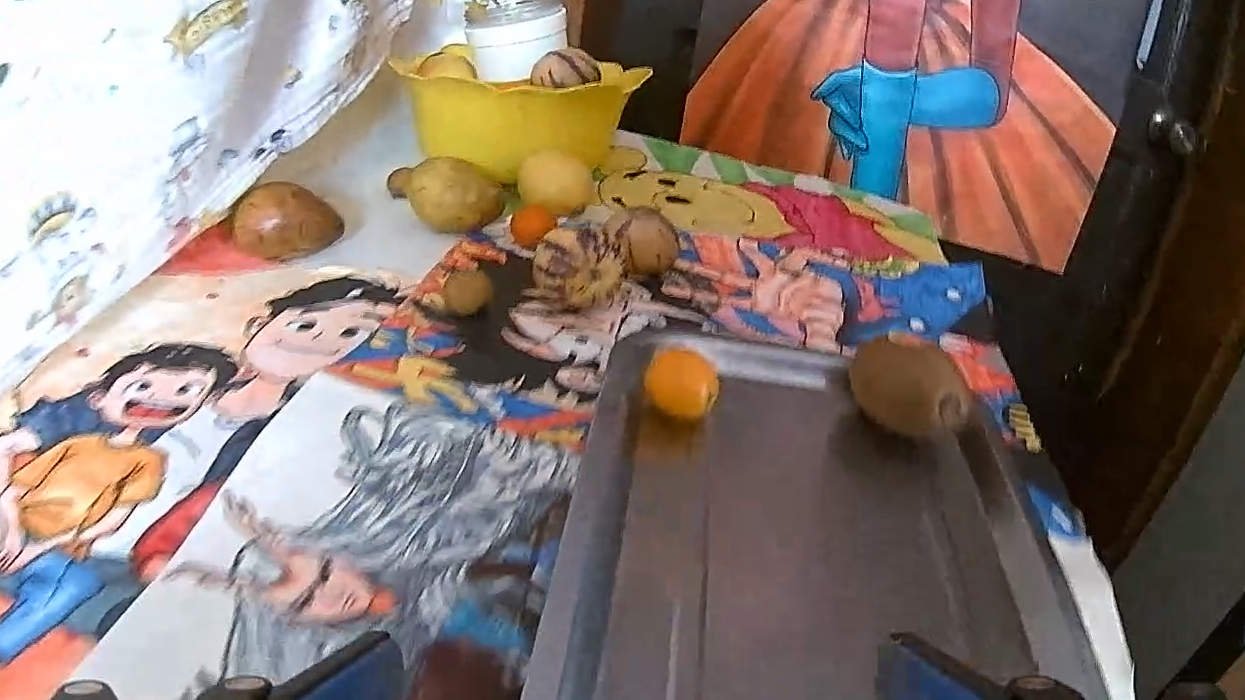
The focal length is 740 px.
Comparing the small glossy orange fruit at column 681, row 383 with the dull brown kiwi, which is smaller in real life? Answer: The small glossy orange fruit
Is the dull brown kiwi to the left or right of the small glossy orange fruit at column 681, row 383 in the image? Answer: Right
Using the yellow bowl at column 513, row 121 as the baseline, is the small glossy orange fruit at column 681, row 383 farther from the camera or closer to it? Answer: Closer
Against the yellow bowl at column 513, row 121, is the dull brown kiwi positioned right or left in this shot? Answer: Right
